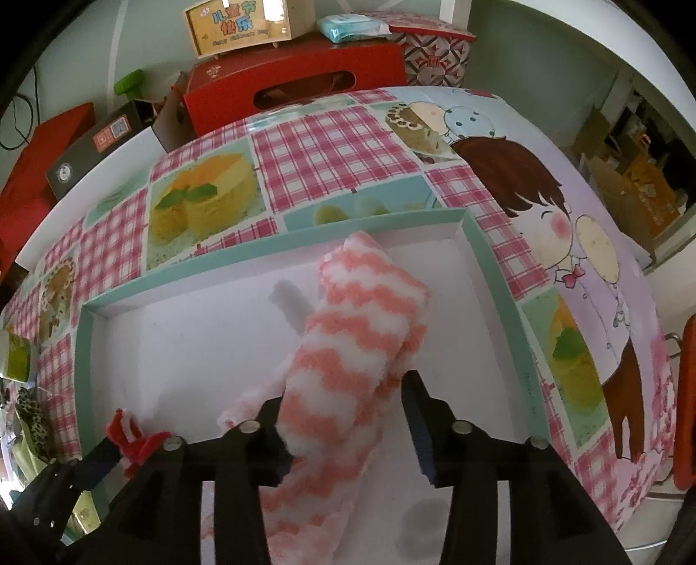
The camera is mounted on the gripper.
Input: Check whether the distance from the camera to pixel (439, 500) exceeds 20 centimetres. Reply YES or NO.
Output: NO
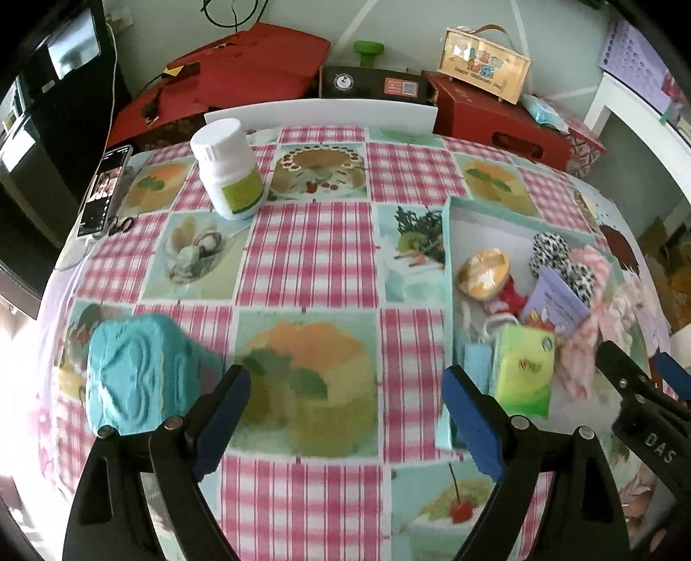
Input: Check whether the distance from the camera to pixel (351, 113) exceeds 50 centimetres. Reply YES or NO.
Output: NO
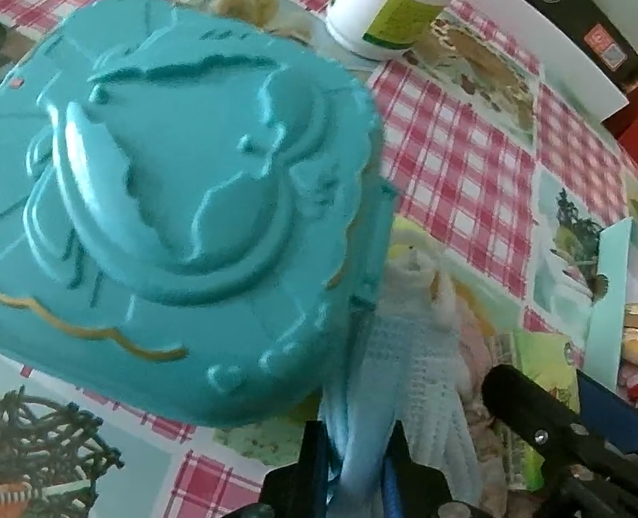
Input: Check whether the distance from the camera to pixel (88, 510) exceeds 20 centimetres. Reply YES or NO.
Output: NO
